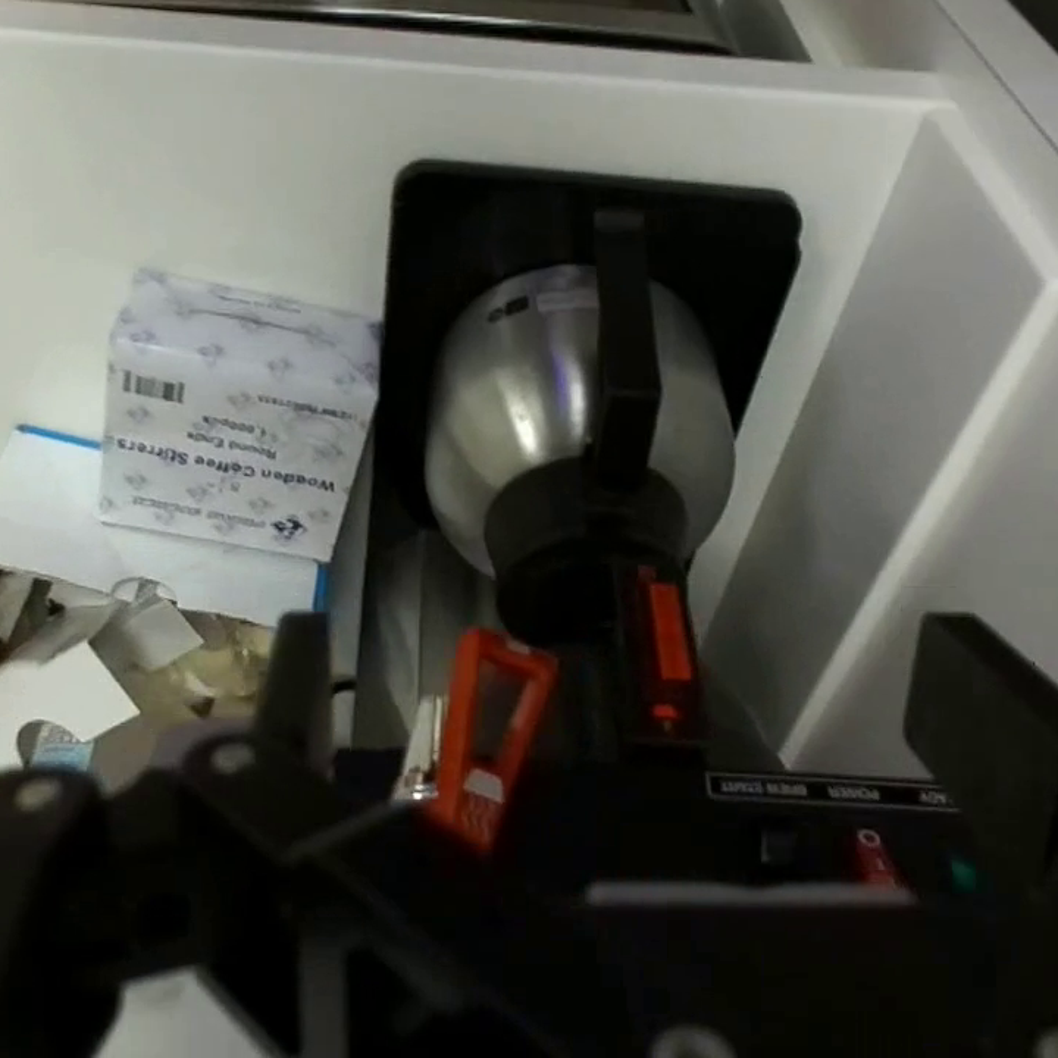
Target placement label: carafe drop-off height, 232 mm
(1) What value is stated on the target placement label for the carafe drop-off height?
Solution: 232 mm
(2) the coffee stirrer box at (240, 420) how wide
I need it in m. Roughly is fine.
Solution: 0.14 metres
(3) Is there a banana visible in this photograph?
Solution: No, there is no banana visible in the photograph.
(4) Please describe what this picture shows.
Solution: The picture shows a metal coffee pot with a black handle at a coffee machine on a white surface, beside a box of wooden stirrers and an open container, with dark gripper parts in the foreground.
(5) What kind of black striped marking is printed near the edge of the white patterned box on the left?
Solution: Barcode
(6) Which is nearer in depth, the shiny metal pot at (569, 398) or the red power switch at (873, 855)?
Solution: the red power switch
